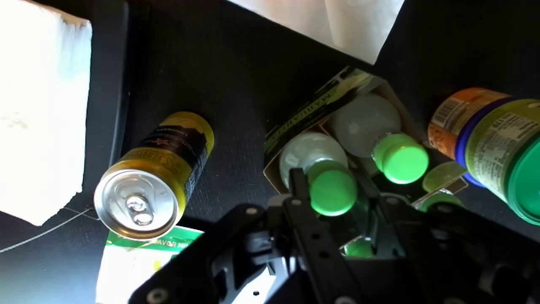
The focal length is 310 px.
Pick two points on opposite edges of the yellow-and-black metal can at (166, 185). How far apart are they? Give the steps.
Real size ≈ 5.8 cm
Edges: (134, 148), (185, 207)
Apparent size = sqrt((185 - 134)^2 + (207 - 148)^2) = 78 px
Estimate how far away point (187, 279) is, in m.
0.085
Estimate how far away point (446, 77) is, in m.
0.319
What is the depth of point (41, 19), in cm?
21.1
